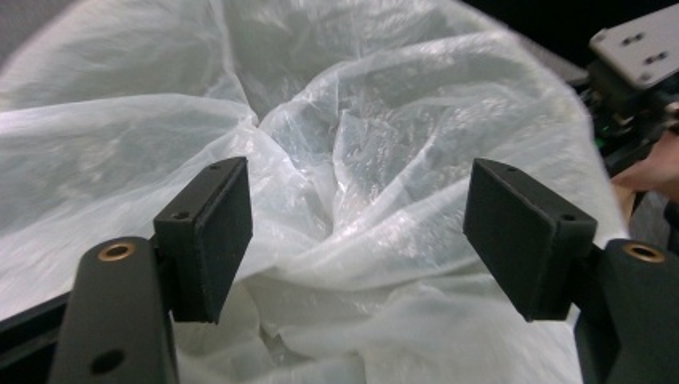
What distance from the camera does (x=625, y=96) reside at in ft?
0.689

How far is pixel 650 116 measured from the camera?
0.709 feet

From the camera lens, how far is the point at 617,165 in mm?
234

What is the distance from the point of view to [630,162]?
0.236m

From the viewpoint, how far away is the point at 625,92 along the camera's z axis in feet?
0.691

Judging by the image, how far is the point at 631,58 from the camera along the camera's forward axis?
8.27 inches

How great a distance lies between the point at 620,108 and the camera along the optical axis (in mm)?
215

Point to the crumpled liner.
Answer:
(353,184)

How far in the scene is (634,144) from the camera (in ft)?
0.748
